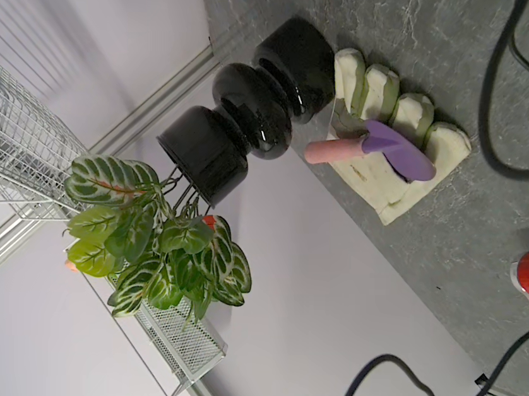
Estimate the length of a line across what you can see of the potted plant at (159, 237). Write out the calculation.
Physical size ~ 14.4 cm
Opposite edges: (70, 234), (232, 240)
Size in the image = sqrt((232 - 70)**2 + (240 - 234)**2) = 162 px
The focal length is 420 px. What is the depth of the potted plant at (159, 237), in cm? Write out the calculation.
Depth = focal length * physical size / size in the image = 420 * 14.4 / 162 = 37.3 cm
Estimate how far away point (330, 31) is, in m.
0.393
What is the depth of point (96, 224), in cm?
37.3
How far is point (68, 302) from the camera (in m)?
0.783
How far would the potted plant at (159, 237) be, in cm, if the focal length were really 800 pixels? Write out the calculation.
Depth = focal length * physical size / size in the image = 800 * 14.4 / 162 = 71.1 cm
